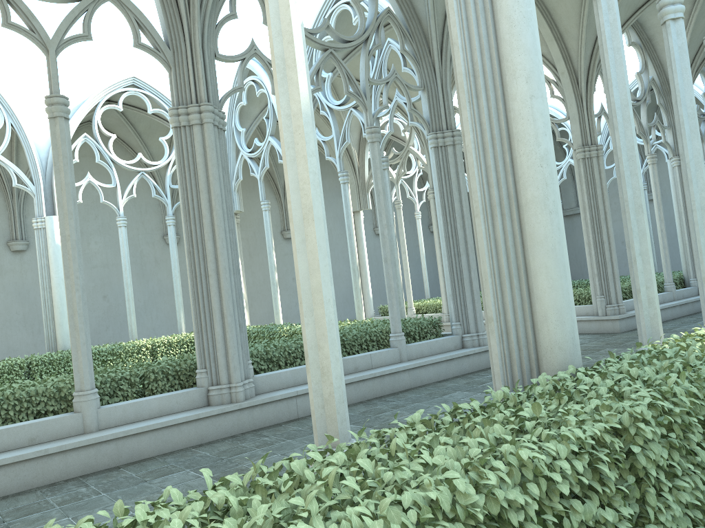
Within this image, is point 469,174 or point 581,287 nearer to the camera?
point 469,174

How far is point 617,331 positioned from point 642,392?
35.8ft

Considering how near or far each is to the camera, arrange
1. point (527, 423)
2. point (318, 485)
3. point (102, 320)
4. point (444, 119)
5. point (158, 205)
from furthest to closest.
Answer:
1. point (158, 205)
2. point (102, 320)
3. point (444, 119)
4. point (527, 423)
5. point (318, 485)

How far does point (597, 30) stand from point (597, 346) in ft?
23.8

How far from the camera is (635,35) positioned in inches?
611

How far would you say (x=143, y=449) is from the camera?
260 inches

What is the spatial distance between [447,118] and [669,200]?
17.8 meters

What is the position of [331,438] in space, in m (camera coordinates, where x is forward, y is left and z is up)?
(2.59, 0.09, -0.74)

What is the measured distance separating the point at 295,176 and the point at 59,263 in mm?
12913

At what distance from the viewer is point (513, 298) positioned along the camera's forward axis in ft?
12.7

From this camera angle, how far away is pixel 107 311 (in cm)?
1905

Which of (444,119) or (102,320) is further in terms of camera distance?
(102,320)

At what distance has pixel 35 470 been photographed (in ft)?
19.5

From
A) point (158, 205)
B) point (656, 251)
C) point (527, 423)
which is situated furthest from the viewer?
point (656, 251)

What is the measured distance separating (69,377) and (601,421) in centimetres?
647

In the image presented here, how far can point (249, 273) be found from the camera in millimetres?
22231

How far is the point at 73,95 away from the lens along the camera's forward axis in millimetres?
16811

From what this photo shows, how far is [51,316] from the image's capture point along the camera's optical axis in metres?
14.2

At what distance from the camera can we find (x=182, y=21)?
7730mm

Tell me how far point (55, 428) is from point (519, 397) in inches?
203

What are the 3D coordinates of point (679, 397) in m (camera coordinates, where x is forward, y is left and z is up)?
(2.93, -1.57, -0.64)

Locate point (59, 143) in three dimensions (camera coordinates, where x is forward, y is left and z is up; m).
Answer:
(6.70, 3.21, 1.33)

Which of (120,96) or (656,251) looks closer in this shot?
(120,96)
